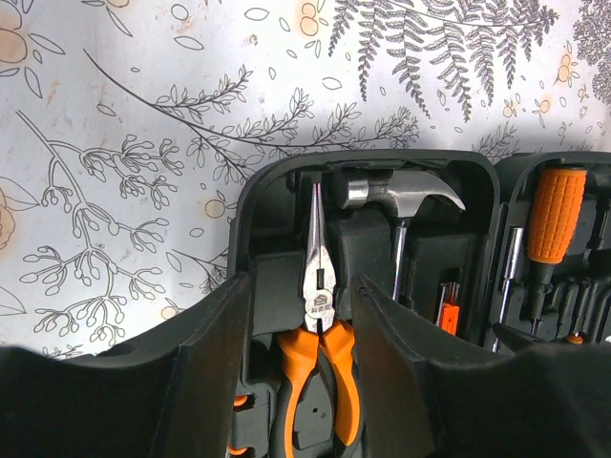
The hammer at (x=401, y=196) is at a depth of 0.181 m.
Between point (x=102, y=271) and point (x=321, y=347), the lens is nearest to point (x=102, y=271).
Looking through the camera, point (x=390, y=439) is about 0.081 m away.
Comparing how far the pliers at (x=320, y=324) and point (x=200, y=336) are from the camera, the farther is the pliers at (x=320, y=324).
The 3D distance between point (x=433, y=275) and the pliers at (x=320, y=324) comes to 0.068 m.
Straight-line distance, point (x=321, y=347) to the hammer at (x=401, y=196): 0.088 m.
